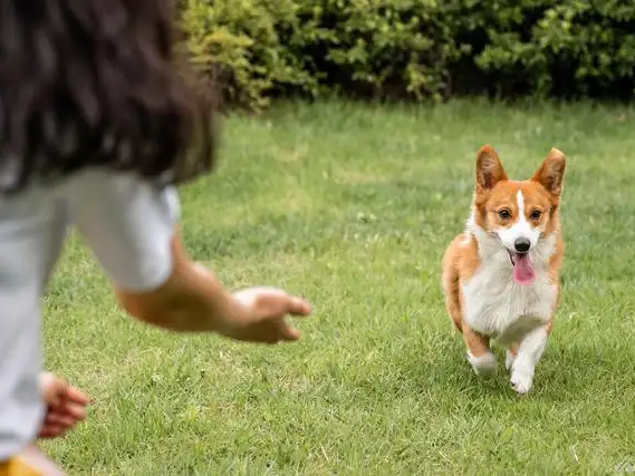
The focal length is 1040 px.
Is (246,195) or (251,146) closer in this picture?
(246,195)

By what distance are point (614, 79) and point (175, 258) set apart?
10357mm

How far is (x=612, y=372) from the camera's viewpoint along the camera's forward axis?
4277 mm

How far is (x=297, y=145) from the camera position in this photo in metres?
8.96

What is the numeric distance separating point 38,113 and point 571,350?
379 cm

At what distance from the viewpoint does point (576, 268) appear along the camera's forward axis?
574 cm

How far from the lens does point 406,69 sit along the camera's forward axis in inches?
429

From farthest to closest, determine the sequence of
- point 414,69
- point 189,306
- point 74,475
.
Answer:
point 414,69, point 74,475, point 189,306

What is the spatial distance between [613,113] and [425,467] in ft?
25.5

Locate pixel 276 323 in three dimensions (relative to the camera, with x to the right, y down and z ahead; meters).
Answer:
(-0.06, 0.13, 1.58)

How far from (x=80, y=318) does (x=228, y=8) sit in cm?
568

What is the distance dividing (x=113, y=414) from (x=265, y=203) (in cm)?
339

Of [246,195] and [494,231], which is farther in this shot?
[246,195]

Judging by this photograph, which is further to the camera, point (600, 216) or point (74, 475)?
point (600, 216)

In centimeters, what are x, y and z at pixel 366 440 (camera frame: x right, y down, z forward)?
(17, 72, 370)

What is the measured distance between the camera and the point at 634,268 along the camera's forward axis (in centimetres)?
570

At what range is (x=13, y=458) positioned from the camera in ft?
4.10

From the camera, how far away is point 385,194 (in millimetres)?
7405

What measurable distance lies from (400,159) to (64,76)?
7576 millimetres

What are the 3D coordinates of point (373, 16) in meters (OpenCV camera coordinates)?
(0.57, -2.27, 10.64)

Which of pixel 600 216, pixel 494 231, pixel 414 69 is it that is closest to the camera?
pixel 494 231

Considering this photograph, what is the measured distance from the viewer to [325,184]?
25.2 ft

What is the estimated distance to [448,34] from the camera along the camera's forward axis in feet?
35.8
